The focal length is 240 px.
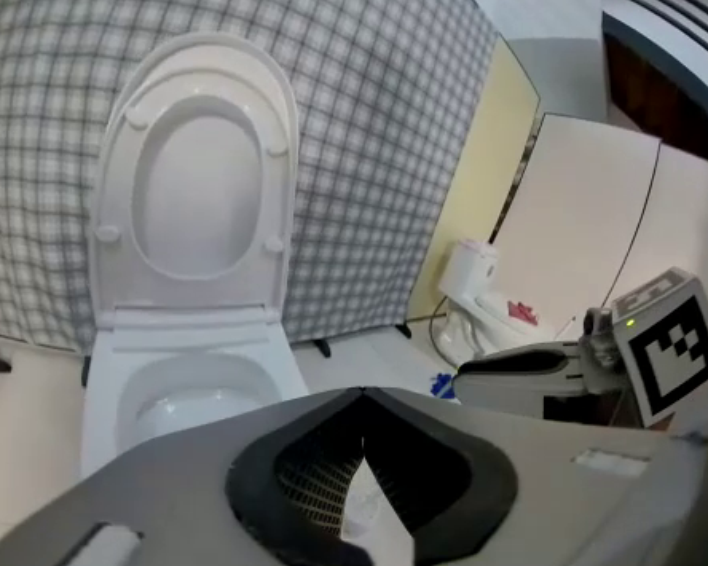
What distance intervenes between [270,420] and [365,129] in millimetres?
835

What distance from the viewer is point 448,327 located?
1.400 meters

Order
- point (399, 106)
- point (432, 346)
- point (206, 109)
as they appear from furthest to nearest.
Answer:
point (432, 346), point (399, 106), point (206, 109)

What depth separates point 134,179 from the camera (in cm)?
27.5

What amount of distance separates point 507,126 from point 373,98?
0.996 metres

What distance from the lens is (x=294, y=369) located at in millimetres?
439

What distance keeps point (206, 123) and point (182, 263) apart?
274mm

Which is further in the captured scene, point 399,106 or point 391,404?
point 399,106

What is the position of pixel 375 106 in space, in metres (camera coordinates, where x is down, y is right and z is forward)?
(-0.580, 0.074, 0.668)

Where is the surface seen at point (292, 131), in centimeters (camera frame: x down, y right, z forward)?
(-29.5, -12.0, 40.8)

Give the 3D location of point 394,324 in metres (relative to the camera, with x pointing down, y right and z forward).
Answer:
(0.254, 0.247, 1.455)

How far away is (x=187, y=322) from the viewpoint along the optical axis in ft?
1.309

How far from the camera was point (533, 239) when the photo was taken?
4.728 feet

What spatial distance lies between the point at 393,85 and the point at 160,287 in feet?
2.904

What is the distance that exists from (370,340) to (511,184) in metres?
1.378

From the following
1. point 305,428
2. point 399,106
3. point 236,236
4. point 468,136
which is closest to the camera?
point 305,428

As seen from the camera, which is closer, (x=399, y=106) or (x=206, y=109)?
(x=206, y=109)

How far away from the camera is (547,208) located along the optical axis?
1.346 meters

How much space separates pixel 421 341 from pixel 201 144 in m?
1.400

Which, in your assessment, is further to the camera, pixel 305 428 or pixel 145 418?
pixel 145 418

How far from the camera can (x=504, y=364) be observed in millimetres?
179

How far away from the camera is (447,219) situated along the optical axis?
118.9 centimetres

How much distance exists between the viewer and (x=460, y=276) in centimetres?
119.6
